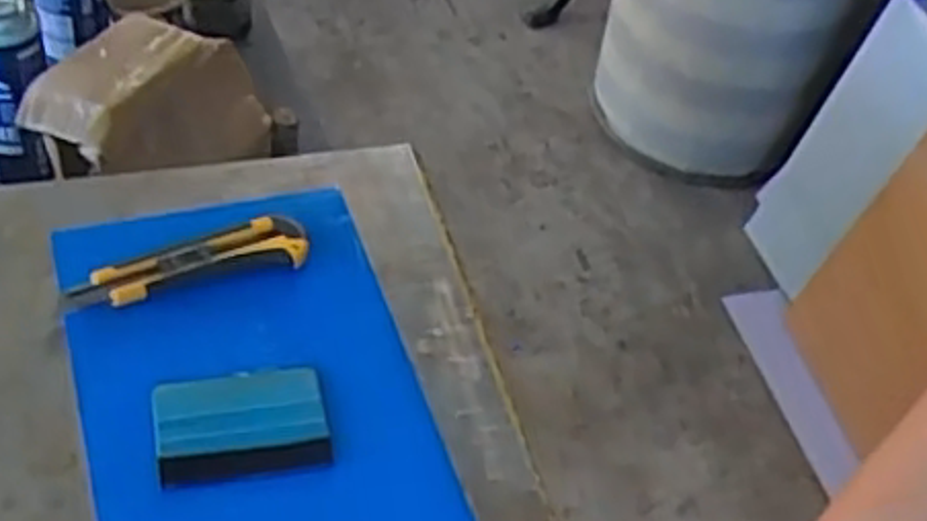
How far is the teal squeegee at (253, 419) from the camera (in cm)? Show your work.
Endpoints: (153, 438), (327, 413)
Real size ~ 10.2 cm
Apparent size = sqrt((327 - 153)**2 + (438 - 413)**2) = 176 px
Focal length ~ 1190 px
Distance from the camera = focal length * real size / apparent size = 1190 * 10.2 / 176 = 69.0 cm
